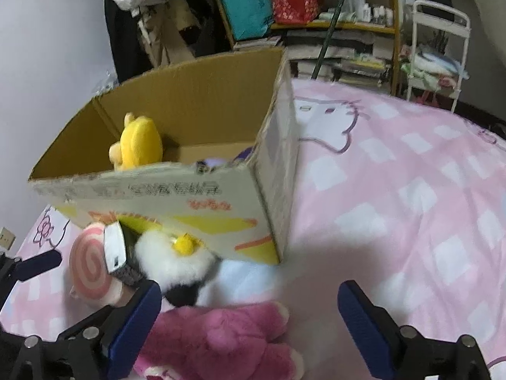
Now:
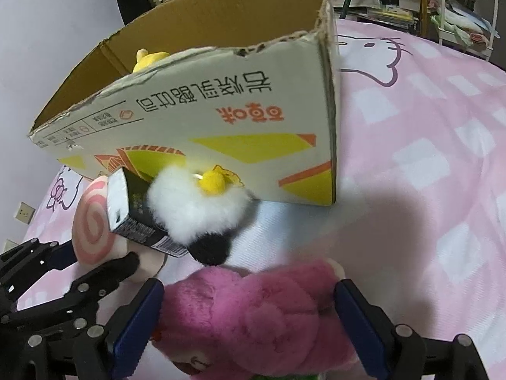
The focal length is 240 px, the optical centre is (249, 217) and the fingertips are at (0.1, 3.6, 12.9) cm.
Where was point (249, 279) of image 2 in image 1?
[212, 312]
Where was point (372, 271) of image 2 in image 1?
[313, 316]
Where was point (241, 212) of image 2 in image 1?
[206, 269]
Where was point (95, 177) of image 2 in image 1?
[84, 224]
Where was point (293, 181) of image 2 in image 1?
[245, 247]
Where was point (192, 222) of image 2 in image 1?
[167, 275]
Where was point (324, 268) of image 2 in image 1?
[271, 307]
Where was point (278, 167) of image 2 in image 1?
[232, 238]
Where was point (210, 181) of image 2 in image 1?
[182, 245]
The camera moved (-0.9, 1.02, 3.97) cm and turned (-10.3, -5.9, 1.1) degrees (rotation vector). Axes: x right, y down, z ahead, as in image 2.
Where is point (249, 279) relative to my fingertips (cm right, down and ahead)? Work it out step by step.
Same point in image 1: (212, 312)
Lens distortion: too large to triangulate
Depth by eye ≈ 9.9 cm
Right of the camera = (x − centre x) × depth ÷ focal length = (249 − 249) × 9.9 ÷ 240 = 0.0 cm
Down from the camera = (y − centre y) × depth ÷ focal length = (279 − 217) × 9.9 ÷ 240 = 2.6 cm
From the fingertips = (right, down, depth) − fingertips = (0.0, 2.6, 9.9) − (0.1, 3.6, 12.9) = (-0.1, -1.0, -3.0) cm
Would closing now pinch that exact spot? maybe
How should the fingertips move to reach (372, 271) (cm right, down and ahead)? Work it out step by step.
Same point in image 1: (313, 316)
Lens distortion: too large to triangulate
Depth by eye ≈ 12.2 cm
Right of the camera ≈ 7.1 cm
Down from the camera ≈ 3.1 cm
From the fingertips = (right, down, depth) − fingertips = (7.1, 3.1, 12.2) − (0.1, 3.6, 12.9) = (7.0, -0.5, -0.7) cm
Would closing now pinch that exact spot? no
